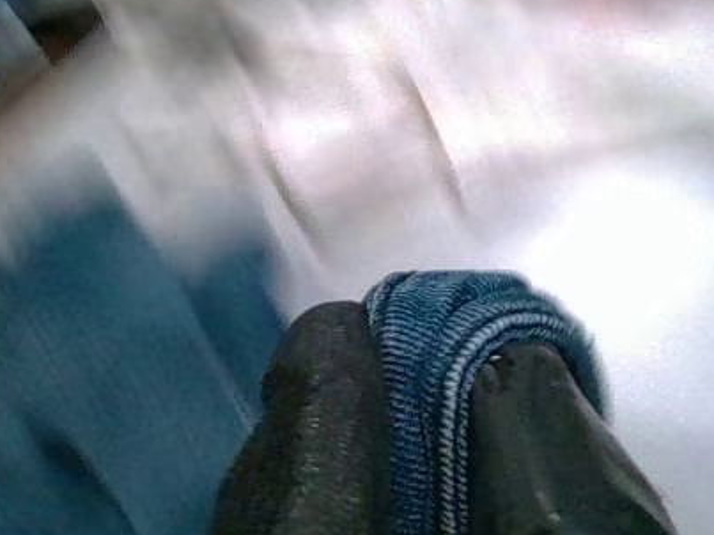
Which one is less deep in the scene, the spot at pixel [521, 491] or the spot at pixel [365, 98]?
The spot at pixel [521, 491] is closer.
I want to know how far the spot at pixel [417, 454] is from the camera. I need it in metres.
It's roughly 0.077 metres from the lens.
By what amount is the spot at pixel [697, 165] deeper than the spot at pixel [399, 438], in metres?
Just about 0.195 metres.
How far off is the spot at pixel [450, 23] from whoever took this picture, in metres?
Approximately 0.377 metres.
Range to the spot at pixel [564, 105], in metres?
Close to 0.313 metres.
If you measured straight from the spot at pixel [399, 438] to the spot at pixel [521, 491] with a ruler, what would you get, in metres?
~0.020 metres
